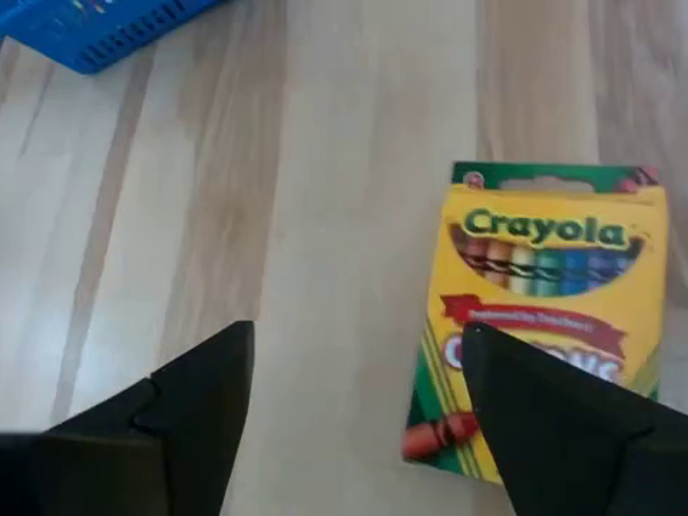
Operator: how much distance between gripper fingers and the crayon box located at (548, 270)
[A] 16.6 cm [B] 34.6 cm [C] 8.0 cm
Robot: [C] 8.0 cm
